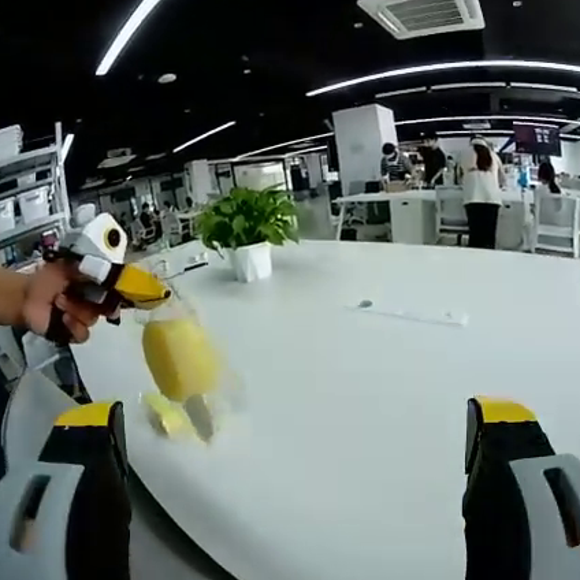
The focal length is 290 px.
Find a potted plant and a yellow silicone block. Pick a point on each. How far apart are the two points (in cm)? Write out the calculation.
Potted plant: at (249, 220), depth ≈ 89.2 cm
Yellow silicone block: at (182, 359), depth ≈ 19.4 cm
Offset across the image ≈ 24.7 cm
Depth offset = 89.2 − 19.4 = 69.8 cm
Distance = √(offset across the image² + depth offset²) = √(24.7² + 69.8²) = 74.0 cm
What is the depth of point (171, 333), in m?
0.201
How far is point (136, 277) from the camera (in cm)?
22.8
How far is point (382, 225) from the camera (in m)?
4.024
